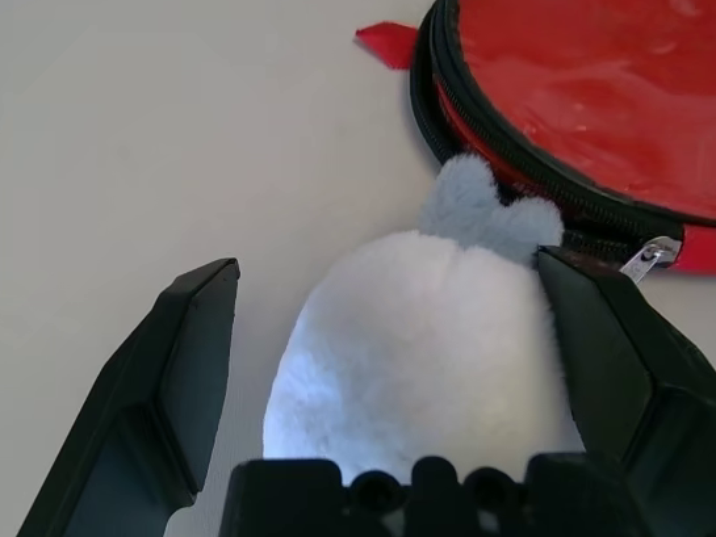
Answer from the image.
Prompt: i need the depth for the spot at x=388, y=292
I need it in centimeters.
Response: That's 11.6 centimeters.

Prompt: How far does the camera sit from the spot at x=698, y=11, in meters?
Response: Its depth is about 0.234 meters.

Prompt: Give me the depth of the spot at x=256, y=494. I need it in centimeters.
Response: Around 6.3 centimeters.

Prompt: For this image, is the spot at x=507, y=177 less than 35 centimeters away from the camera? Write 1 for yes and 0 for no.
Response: 1

